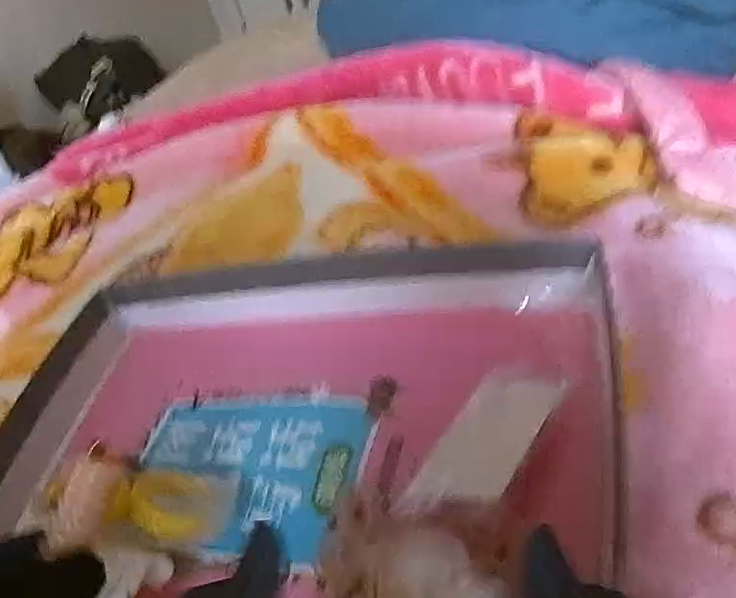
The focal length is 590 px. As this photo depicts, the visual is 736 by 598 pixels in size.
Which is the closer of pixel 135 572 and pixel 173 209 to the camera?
pixel 135 572

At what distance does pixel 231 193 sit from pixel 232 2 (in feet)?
10.357

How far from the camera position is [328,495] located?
0.227 metres

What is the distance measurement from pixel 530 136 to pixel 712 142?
0.422 feet

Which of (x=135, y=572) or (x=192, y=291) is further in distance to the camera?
(x=192, y=291)

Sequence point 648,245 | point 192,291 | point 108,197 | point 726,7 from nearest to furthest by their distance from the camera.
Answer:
point 648,245, point 192,291, point 726,7, point 108,197

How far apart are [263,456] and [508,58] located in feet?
1.129

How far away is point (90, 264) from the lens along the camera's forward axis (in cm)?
48.3

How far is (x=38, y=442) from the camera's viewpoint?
0.974 ft

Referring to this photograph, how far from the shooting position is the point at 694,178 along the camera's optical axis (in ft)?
1.019

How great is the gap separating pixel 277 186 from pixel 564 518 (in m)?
0.367

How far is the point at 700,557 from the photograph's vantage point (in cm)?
16.3

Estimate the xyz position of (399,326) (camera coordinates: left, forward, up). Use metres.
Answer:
(-0.016, 0.299, -0.014)

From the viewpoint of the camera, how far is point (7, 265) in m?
0.530

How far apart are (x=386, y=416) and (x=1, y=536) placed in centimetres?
22.3

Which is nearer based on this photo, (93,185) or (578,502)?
(578,502)

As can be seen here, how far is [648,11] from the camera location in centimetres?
39.1

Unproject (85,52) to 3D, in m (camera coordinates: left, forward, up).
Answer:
(1.095, 1.977, 0.999)

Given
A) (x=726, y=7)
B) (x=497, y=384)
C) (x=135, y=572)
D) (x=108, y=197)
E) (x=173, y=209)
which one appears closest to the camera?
(x=135, y=572)

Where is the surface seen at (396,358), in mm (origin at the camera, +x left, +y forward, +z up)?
(-14, 282, -28)

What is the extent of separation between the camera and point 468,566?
0.160 m

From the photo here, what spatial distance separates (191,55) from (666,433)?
326.7 cm

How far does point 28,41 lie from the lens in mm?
1882
